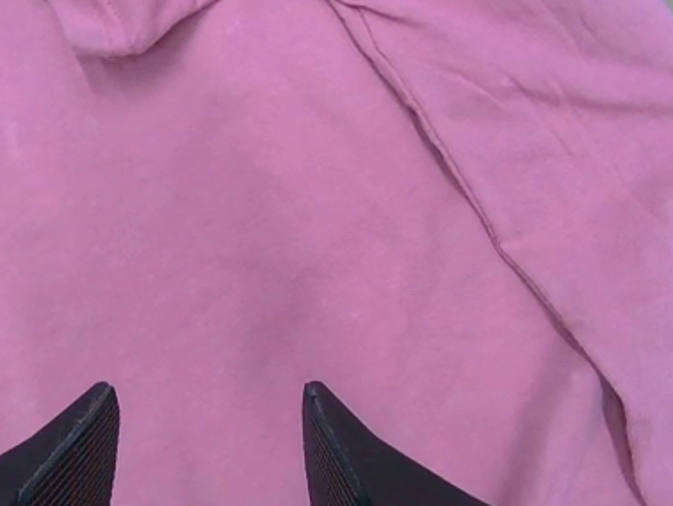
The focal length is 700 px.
(1) How far am I from the pink cloth seen at (203, 143), measured at the fingertips?
A) 0.08 m
B) 0.13 m
Solution: B
